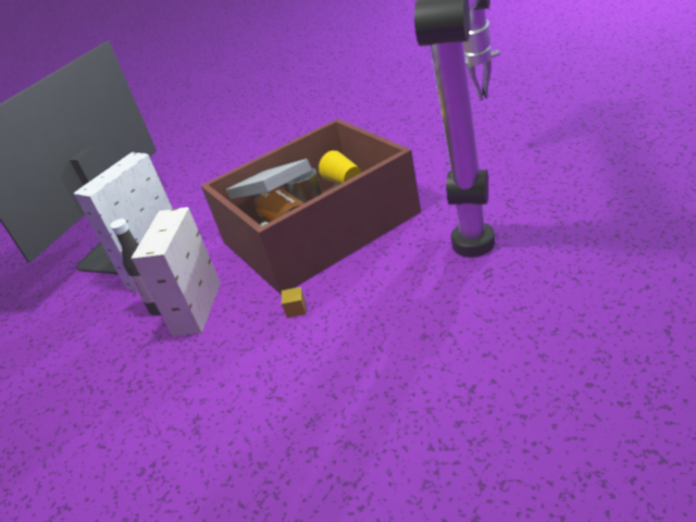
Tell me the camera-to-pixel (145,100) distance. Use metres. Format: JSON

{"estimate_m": 2.52}

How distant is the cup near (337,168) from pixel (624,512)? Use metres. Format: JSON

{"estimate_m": 0.88}

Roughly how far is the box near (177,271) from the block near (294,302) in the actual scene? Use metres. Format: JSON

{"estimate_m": 0.24}

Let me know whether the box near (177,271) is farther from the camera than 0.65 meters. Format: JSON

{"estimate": true}

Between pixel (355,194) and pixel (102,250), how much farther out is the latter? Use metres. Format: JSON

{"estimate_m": 0.29}

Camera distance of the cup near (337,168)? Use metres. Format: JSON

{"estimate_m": 1.36}

